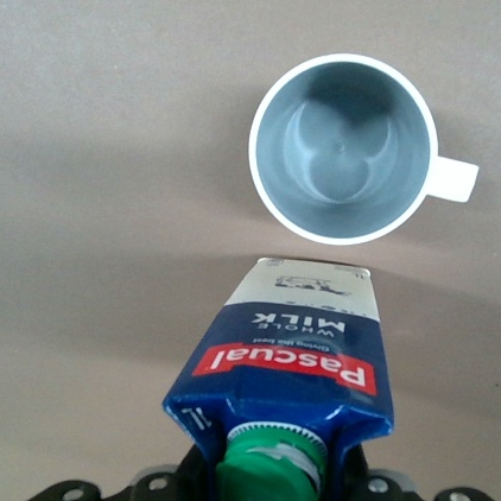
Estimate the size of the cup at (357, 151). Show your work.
Actual span: about 8.0 cm
Edge pixels: (274, 216), (423, 100)
Span in the image = sqrt((423 - 274)^2 + (216 - 100)^2) = 189 px
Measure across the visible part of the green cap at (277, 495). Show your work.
Actual span: about 2.9 cm
Edge pixels: (219, 497), (317, 495)
Span in the image = sqrt((317 - 219)^2 + (497 - 495)^2) = 98 px
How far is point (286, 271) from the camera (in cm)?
26.5
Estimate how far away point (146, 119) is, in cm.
29.1
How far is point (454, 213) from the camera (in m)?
0.298
